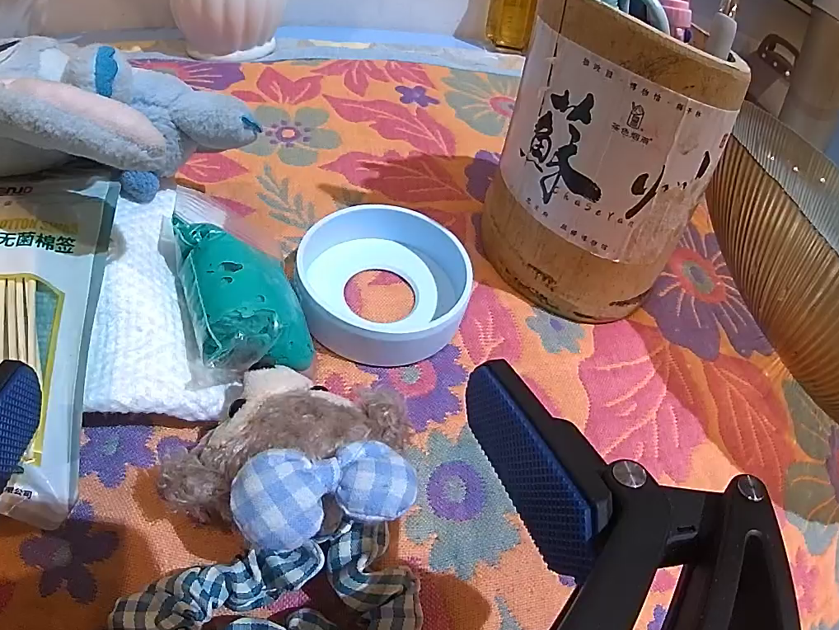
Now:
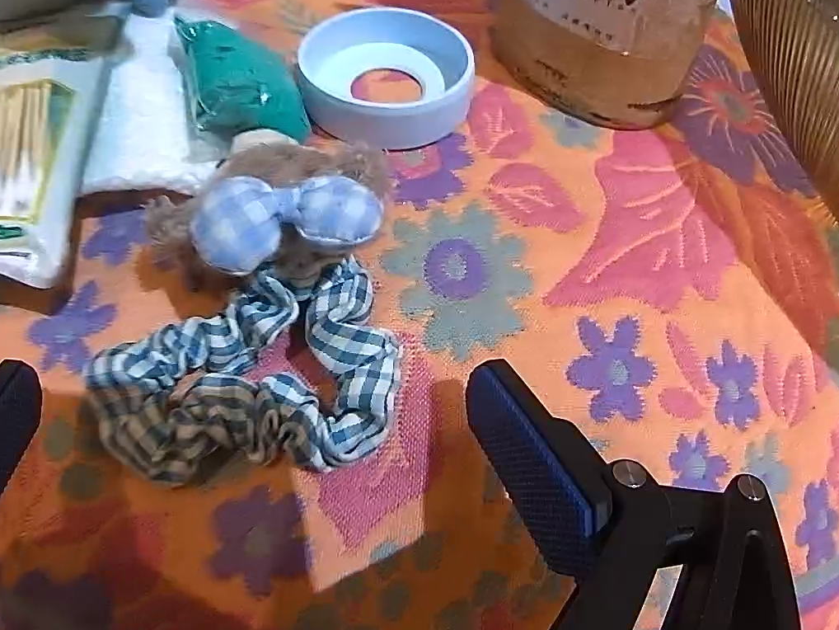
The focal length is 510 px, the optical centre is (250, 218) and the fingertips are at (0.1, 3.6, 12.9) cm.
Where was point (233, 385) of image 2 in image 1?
out of view
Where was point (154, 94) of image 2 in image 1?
[150, 304]
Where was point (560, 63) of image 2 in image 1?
[551, 268]
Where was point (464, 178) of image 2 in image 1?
[460, 395]
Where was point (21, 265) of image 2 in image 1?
[23, 504]
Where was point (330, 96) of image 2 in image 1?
[332, 315]
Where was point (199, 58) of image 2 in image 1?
[203, 273]
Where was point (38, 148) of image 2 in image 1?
[26, 359]
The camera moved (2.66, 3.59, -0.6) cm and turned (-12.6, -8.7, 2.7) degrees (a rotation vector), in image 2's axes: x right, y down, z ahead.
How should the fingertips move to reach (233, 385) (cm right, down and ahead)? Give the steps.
Same point in image 1: out of view, so can't triangulate
Depth ≈ 11.4 cm
Right of the camera ≈ -0.4 cm
Down from the camera ≈ 3.9 cm
From the fingertips = (right, down, depth) - fingertips = (-0.4, 3.9, 11.4) - (0.1, 3.6, 12.9) = (-0.5, 0.3, -1.5) cm
Would closing now pinch that exact spot? yes
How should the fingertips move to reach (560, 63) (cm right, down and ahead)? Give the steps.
Same point in image 1: (551, 268)
Lens distortion: too large to triangulate
Depth ≈ 15.9 cm
Right of the camera ≈ 11.7 cm
Down from the camera ≈ -5.9 cm
From the fingertips = (right, down, depth) - fingertips = (11.7, -5.9, 15.9) - (0.1, 3.6, 12.9) = (11.6, -9.5, 3.0) cm
Would closing now pinch that exact spot? no
